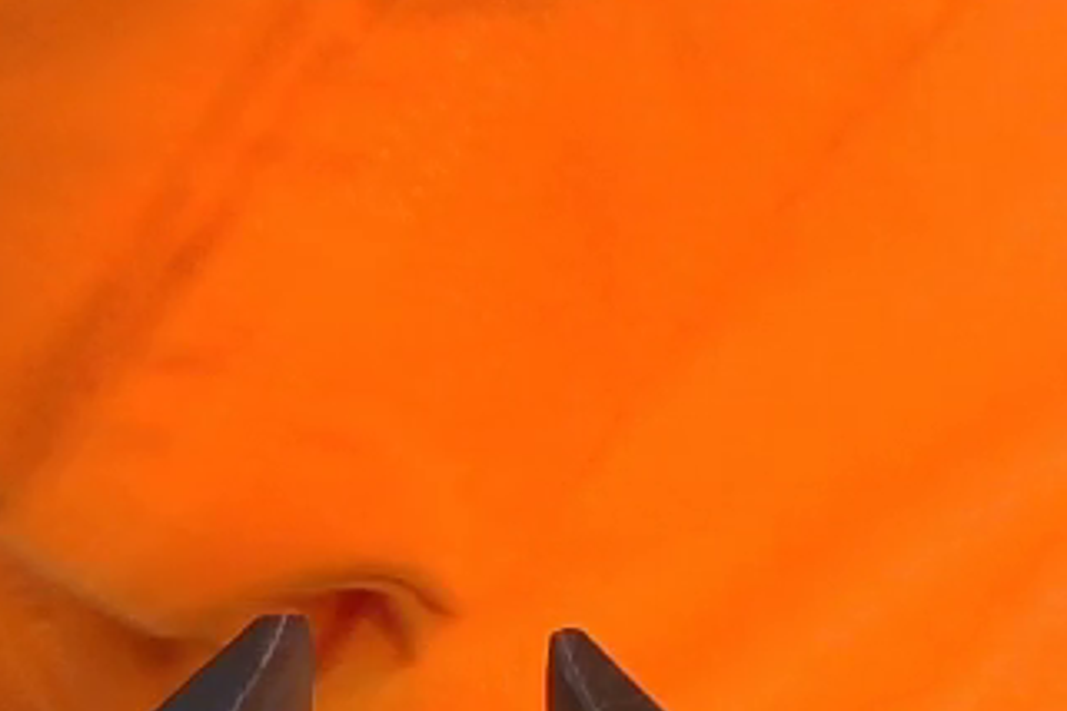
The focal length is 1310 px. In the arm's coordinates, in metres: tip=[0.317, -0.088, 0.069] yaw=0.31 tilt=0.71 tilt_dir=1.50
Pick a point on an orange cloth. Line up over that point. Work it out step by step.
Orange cloth: pixel (829, 197)
Where the gripper would land: (354, 579)
Gap right in the picture ≈ 0.076 m
Gap up in the picture ≈ 0.050 m
Picture right, in the arm's axes = (cos(yaw), sin(yaw)) = (cos(0.31), sin(0.31)) = (0.952, 0.305)
Picture up, in the arm's axes = (-sin(yaw), cos(yaw)) = (-0.305, 0.952)
Move = gap right × picture right + gap up × picture up = 0.076 × (0.952, 0.305) + 0.050 × (-0.305, 0.952) = (0.057, 0.071) m
Target = tip + move = (0.317, -0.088) + (0.057, 0.071) = (0.374, -0.017) m
Length of the move = √(0.057² + 0.071²) = 0.091 m
Lined up before the move (within 0.02 m)? 0.091 ≥ 0.02, so no
